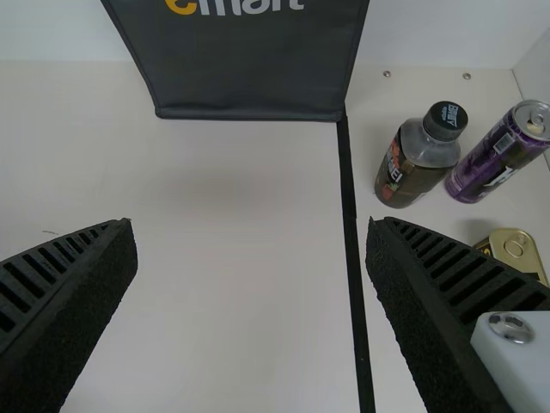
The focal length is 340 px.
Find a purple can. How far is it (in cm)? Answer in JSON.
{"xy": [498, 155], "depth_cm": 39.3}
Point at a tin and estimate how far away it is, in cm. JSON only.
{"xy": [514, 248], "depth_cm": 41.2}
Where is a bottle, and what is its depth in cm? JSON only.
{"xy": [416, 155], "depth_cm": 37.3}
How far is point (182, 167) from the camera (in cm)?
50.7
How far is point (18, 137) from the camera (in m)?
0.526
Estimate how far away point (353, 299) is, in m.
0.427
